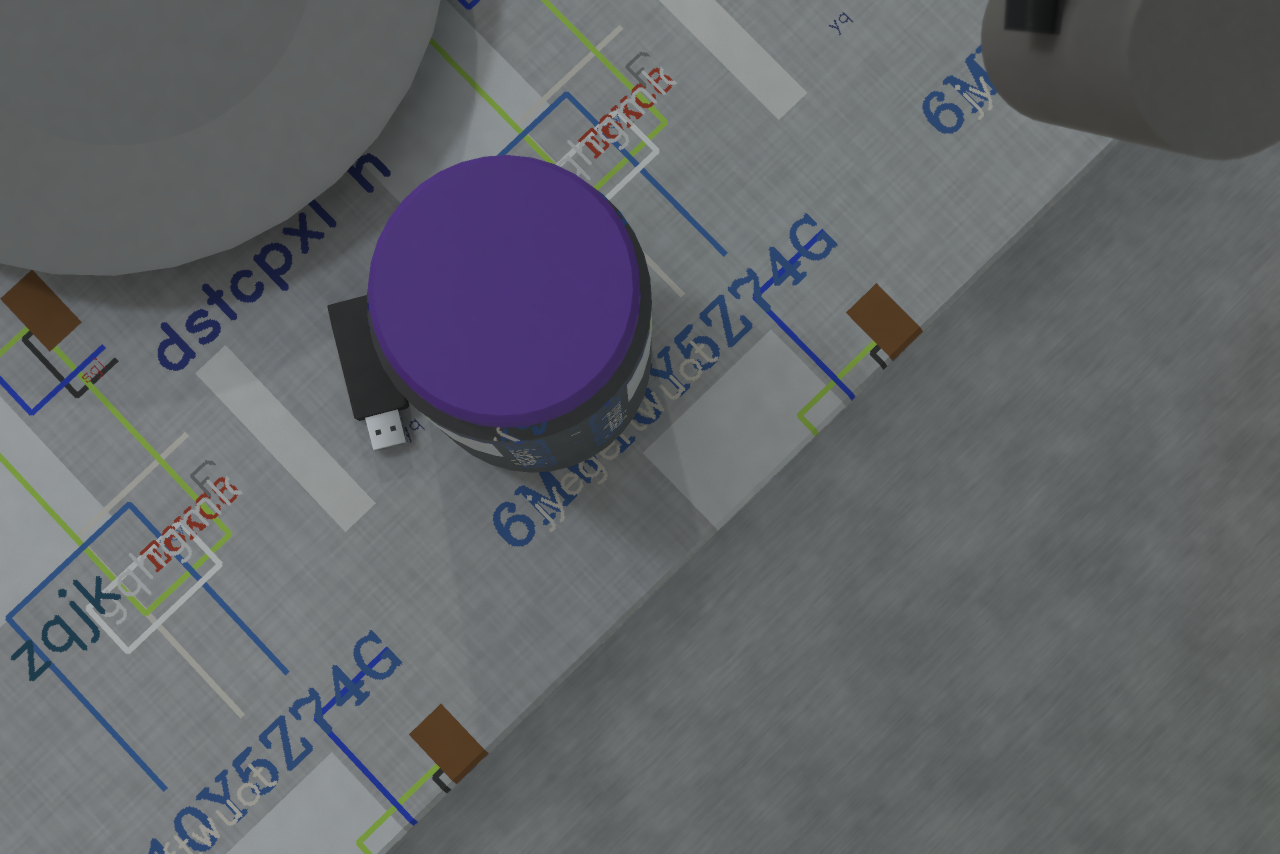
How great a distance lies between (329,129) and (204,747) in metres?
0.217

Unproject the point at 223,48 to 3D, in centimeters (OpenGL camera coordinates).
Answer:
(-14.8, 13.4, -61.6)

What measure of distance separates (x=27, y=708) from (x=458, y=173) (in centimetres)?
26.0

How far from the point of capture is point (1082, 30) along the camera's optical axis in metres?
0.262

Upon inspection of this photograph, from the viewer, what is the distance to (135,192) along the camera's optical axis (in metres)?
0.603

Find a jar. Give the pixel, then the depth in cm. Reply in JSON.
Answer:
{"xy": [514, 311], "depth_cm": 47.2}

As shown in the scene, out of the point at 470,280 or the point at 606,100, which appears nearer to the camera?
the point at 470,280

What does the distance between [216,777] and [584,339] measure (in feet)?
0.749

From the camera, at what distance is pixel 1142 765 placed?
4.984 ft

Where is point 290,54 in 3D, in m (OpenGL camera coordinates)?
(-0.124, 0.132, -0.614)

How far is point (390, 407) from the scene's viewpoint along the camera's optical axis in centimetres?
59.8

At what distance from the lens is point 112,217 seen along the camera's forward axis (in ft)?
1.962

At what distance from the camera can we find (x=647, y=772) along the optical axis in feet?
4.990

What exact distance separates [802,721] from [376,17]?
3.382ft

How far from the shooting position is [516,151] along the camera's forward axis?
0.615 m

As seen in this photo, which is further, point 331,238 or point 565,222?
point 331,238

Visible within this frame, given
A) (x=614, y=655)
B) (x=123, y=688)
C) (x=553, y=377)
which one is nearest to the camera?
(x=553, y=377)

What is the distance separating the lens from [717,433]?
60.4 centimetres
